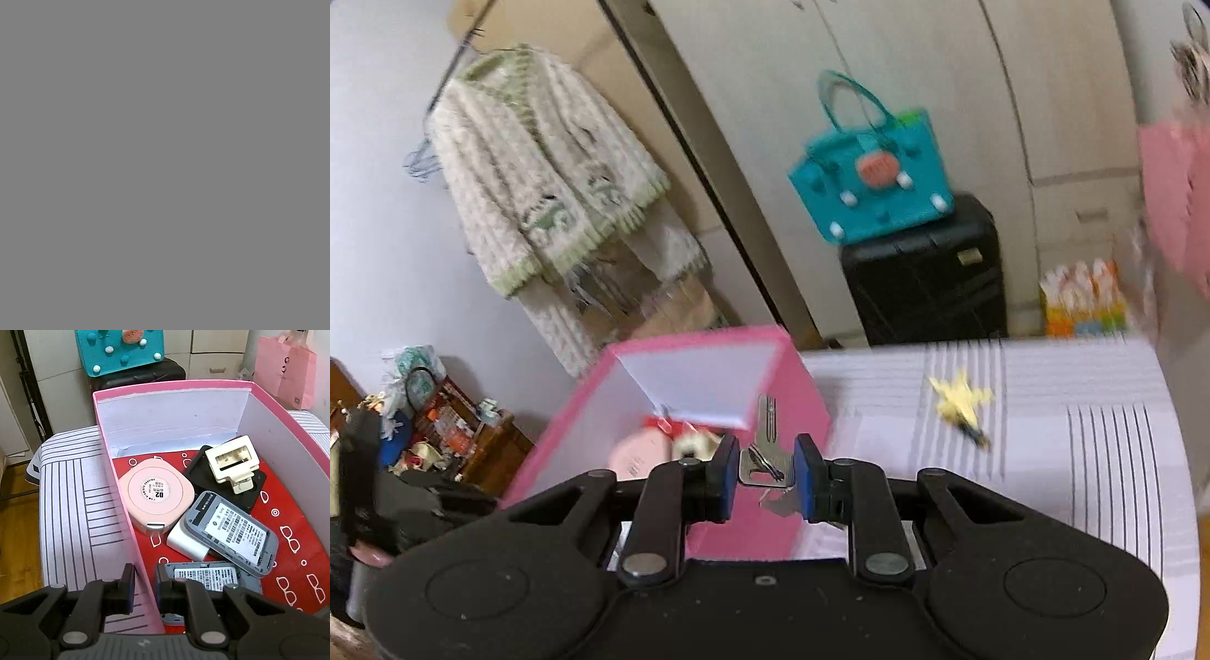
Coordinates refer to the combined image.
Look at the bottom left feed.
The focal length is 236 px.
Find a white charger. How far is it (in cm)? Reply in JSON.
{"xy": [185, 541], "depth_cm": 22.0}
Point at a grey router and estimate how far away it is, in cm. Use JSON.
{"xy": [231, 531], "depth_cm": 21.7}
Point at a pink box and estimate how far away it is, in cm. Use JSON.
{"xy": [294, 426], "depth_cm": 20.9}
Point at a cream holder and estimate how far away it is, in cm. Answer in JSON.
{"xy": [233, 462], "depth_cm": 24.2}
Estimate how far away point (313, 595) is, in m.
0.184
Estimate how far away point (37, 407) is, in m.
0.938
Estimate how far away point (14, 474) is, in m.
1.197
